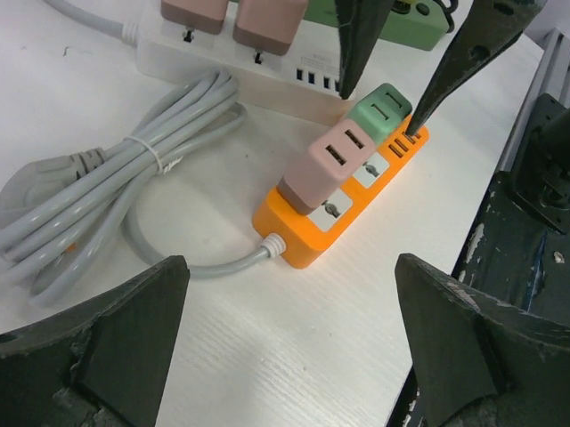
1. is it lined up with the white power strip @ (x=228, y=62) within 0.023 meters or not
No.
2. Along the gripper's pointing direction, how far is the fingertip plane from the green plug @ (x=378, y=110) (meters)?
0.11 meters.
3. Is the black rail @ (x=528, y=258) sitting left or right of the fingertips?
Right.
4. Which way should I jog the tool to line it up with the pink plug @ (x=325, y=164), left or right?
Right.
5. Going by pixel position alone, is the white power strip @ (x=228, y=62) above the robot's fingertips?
Yes.
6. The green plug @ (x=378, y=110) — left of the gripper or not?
No.
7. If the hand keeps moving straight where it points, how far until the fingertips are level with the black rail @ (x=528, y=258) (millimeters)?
99 millimeters.
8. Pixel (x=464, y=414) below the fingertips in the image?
Yes.
